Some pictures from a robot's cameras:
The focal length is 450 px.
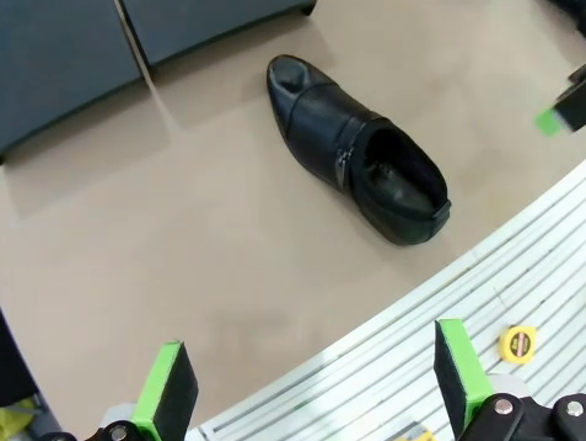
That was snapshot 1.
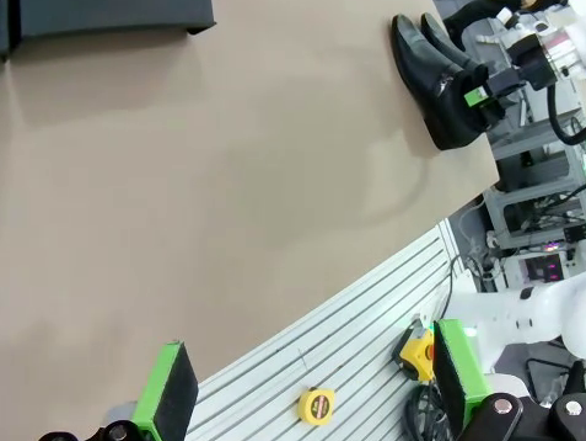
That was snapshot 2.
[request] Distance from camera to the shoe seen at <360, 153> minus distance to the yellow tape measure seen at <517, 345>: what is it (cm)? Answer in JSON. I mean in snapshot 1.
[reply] {"answer_cm": -17.6}
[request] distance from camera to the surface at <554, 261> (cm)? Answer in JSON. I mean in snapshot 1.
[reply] {"answer_cm": 66.5}
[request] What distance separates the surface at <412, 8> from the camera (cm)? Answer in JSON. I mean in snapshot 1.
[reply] {"answer_cm": 57.8}
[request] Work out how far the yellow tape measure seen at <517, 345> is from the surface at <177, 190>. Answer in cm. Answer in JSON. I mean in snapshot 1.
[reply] {"answer_cm": 54.6}
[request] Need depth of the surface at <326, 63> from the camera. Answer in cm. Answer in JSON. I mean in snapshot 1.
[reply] {"answer_cm": 54.8}
